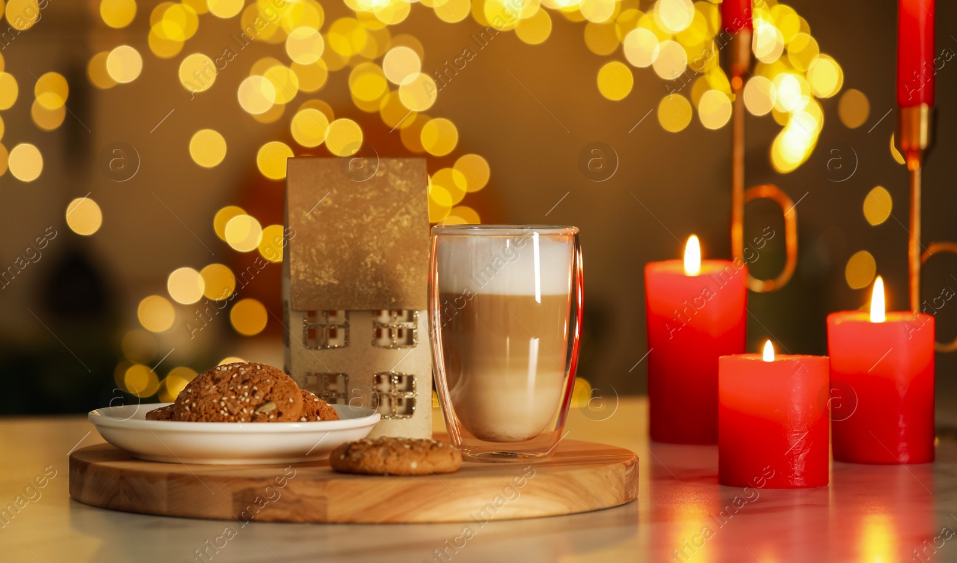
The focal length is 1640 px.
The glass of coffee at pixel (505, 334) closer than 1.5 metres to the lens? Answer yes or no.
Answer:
yes
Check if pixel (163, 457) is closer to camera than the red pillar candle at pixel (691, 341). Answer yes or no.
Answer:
yes
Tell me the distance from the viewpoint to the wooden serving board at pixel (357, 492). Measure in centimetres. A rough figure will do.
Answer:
82 centimetres
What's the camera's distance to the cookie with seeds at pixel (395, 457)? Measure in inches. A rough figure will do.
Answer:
33 inches
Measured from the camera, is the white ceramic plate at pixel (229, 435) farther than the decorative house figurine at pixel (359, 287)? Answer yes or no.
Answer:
no
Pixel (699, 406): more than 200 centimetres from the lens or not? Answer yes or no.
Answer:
no
